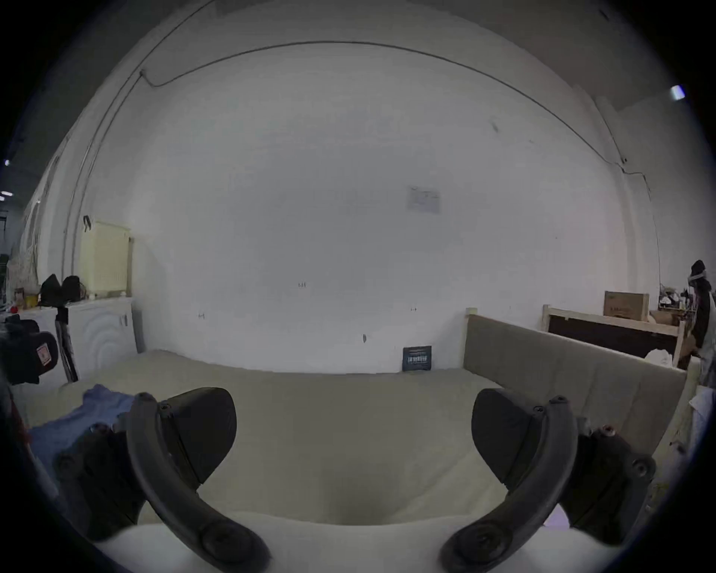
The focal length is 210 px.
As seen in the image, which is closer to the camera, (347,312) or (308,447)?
(308,447)

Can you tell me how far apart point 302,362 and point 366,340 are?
37.0cm

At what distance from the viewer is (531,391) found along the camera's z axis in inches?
20.98

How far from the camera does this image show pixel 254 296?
106.5cm

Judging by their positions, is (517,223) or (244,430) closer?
(244,430)

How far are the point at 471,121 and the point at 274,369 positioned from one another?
2.182m

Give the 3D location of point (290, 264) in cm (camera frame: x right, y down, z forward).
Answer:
(-35.9, -12.0, 108.0)

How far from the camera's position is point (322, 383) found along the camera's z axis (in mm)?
937

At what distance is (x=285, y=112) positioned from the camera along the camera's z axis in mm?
1044

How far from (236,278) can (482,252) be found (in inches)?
57.52

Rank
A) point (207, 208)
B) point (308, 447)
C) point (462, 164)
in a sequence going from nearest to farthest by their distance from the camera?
point (308, 447), point (207, 208), point (462, 164)

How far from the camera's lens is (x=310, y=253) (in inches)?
42.82

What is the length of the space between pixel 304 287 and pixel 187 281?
773 millimetres

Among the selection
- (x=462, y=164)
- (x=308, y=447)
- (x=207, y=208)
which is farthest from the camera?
(x=462, y=164)

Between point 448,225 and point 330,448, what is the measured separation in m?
1.220

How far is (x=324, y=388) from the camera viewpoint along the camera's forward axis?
0.883 meters

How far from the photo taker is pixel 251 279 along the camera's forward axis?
41.80 inches

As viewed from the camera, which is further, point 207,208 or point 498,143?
point 498,143

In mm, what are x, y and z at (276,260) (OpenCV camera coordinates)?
(-434, -143, 1073)

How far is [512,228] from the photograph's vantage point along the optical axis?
1.182 m

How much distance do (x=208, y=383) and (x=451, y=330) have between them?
52.33 inches

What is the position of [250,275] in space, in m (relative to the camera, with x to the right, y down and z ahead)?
(-0.588, -0.065, 1.061)

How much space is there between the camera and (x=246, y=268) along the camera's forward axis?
1.059 m
